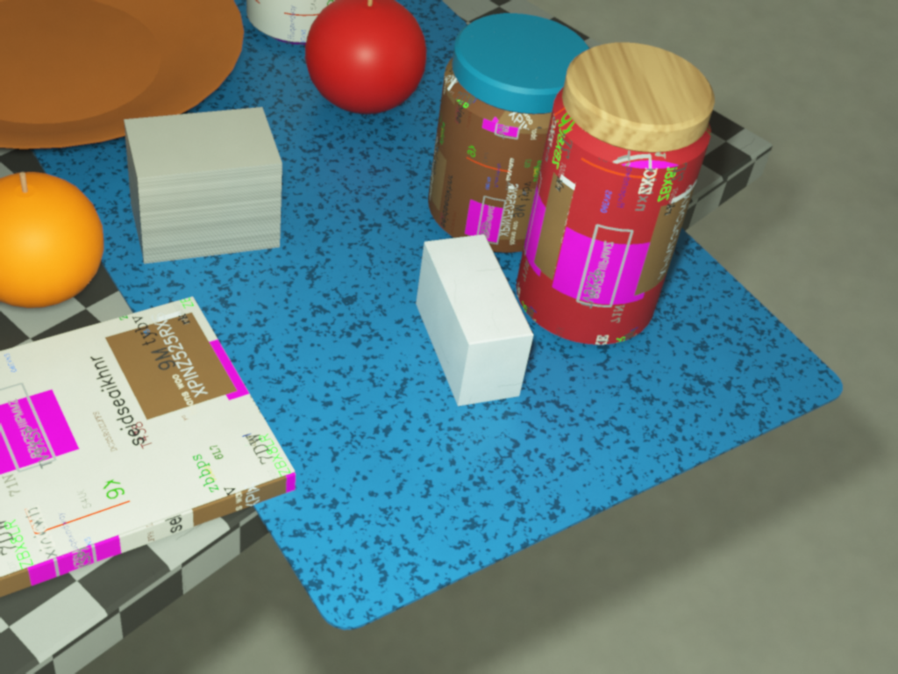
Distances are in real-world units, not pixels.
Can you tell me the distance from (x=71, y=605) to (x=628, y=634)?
1013 mm

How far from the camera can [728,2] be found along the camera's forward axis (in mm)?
2453

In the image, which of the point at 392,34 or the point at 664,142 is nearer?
the point at 664,142

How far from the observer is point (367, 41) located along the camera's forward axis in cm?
72.1

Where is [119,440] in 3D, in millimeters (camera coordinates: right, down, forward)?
(-145, 45, 561)

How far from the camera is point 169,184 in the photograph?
627 mm

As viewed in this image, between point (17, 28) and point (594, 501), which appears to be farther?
point (17, 28)

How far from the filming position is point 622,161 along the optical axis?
1.856 feet

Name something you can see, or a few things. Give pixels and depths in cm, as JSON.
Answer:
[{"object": "block", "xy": [203, 183], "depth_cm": 63.3}]

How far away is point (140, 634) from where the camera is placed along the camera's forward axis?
4.490 ft

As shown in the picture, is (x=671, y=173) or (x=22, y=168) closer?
(x=671, y=173)

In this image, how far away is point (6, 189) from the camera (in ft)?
1.963

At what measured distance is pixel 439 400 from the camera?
616mm

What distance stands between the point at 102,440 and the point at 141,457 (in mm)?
20

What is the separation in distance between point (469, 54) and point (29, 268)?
0.772 ft

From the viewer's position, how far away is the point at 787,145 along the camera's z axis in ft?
7.031

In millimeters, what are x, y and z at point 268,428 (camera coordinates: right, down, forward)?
(-81, 41, 576)

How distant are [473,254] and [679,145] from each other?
117mm
